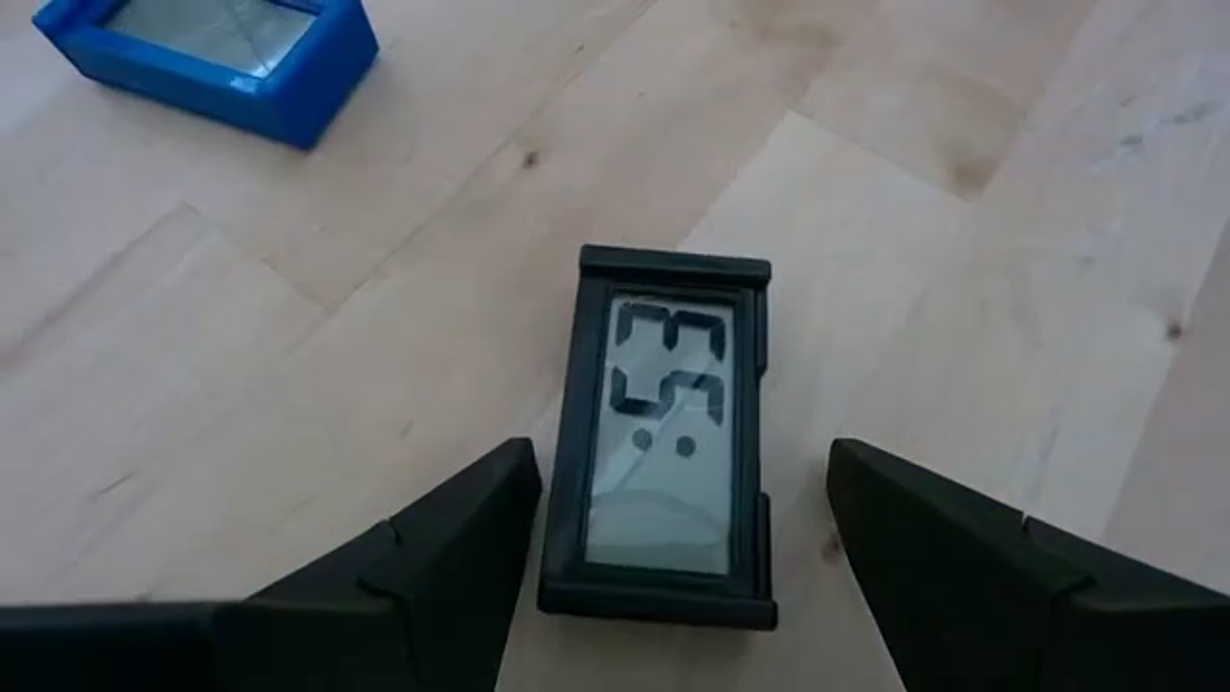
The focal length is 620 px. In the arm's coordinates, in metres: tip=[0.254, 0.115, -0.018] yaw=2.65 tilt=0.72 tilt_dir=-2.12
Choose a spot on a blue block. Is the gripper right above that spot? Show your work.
Blue block: at (283, 104)
Where the gripper would land: (677, 460)
Gap right in the image ≈ -0.074 m
Gap up in the image ≈ 0.064 m
Image right, in the arm's axes = (cos(yaw), sin(yaw)) = (cos(2.65), sin(2.65)) = (-0.882, 0.472)
Image up, in the arm's axes = (-sin(yaw), cos(yaw)) = (-0.472, -0.882)
Move = gap right × image right + gap up × image up = -0.074 × (-0.882, 0.472) + 0.064 × (-0.472, -0.882) = (0.035, -0.091) m
Goal = tip + move = (0.254, 0.115) + (0.035, -0.091) = (0.289, 0.024) m
Distance to move = √(0.035² + (-0.091)²) = 0.097 m
Lined up (within 0.02 m)? 0.097 ≥ 0.02, so no
